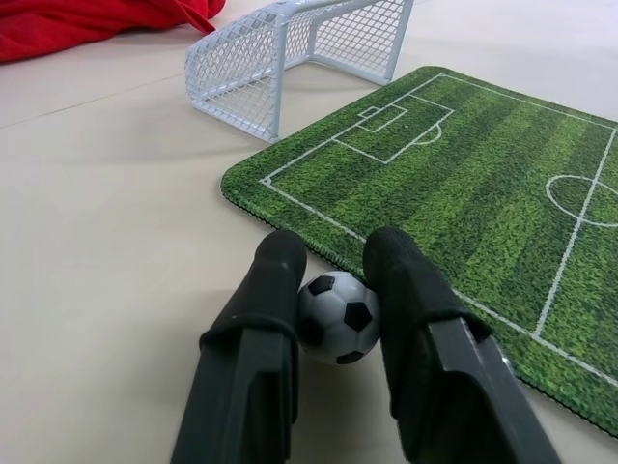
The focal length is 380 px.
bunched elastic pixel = not in the image
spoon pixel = not in the image
farther one between the soccer ball and the spot at [134, 99] = spot at [134, 99]
farther-by the spot at [358, 69] vs the spot at [396, 277] (mm) = 162
distance camera to the spot at [409, 115] (mm) = 201
